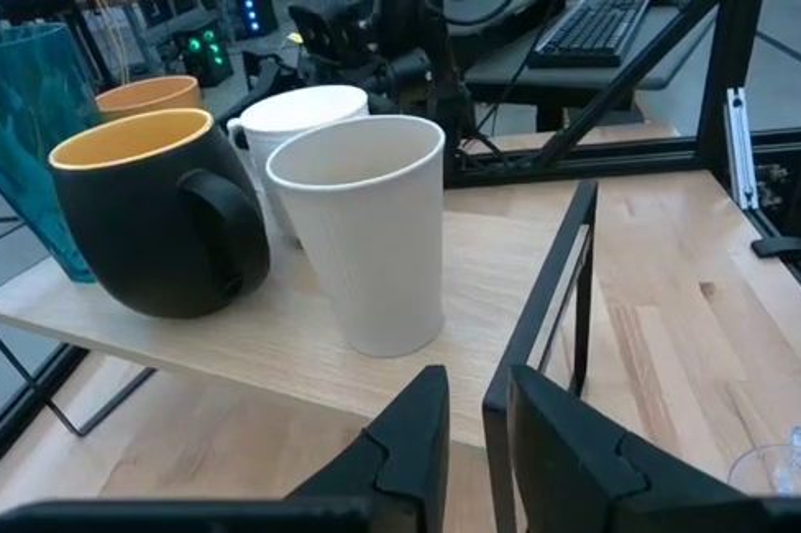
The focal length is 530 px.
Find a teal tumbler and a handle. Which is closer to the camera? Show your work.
Teal tumbler: at (0, 81), depth ≈ 30.2 cm
Handle: at (225, 215), depth ≈ 26.4 cm
Comparison: 26.4 < 30.2
Closer: handle
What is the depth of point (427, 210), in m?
0.237
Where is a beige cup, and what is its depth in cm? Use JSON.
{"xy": [160, 92], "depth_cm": 41.3}
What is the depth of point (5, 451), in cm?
46.1
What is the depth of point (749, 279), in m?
0.538
